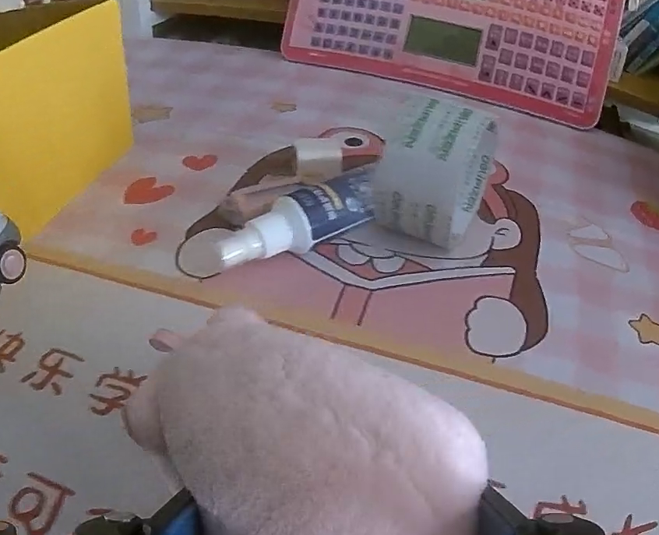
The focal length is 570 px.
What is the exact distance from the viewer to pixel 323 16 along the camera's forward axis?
0.55 m

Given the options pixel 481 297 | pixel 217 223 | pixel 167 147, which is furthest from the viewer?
pixel 167 147

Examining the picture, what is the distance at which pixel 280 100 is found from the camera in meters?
0.49

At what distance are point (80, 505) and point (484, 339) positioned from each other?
20.4 centimetres

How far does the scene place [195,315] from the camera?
28.6cm

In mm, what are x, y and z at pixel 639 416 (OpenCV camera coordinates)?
(153, 69, 250)

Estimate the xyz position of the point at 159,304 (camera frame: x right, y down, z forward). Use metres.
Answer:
(-0.087, 0.017, 0.291)

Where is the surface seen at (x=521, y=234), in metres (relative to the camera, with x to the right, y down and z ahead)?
(0.122, -0.023, 0.360)

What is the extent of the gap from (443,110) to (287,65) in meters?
0.31

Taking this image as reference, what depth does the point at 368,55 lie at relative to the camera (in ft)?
1.79

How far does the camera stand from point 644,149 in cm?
49.5

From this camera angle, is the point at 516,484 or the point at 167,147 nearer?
the point at 516,484

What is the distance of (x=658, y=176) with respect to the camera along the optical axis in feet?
1.49

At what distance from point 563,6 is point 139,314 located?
18.07 inches

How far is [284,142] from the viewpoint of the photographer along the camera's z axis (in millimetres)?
430

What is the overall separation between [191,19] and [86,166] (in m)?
0.42

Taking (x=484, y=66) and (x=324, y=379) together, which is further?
(x=484, y=66)

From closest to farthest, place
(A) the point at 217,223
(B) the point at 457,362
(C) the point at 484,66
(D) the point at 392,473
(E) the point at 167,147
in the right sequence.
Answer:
(D) the point at 392,473, (B) the point at 457,362, (A) the point at 217,223, (E) the point at 167,147, (C) the point at 484,66

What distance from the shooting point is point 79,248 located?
324 mm

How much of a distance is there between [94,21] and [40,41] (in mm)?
51

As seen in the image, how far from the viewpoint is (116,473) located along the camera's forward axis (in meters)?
0.21

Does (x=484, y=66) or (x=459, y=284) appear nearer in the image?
(x=459, y=284)

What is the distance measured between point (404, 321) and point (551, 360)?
7.7cm
